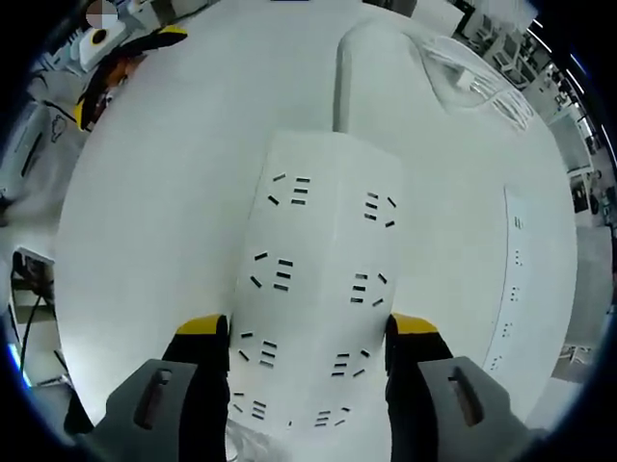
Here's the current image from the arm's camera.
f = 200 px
the power strip at pixel (x=318, y=289) depth value: 0.098m
point (x=181, y=272) depth value: 0.132m
point (x=200, y=303) depth value: 0.129m
point (x=145, y=290) depth value: 0.127m
point (x=438, y=249) depth value: 0.134m
point (x=183, y=315) depth value: 0.127m
point (x=133, y=270) depth value: 0.128m
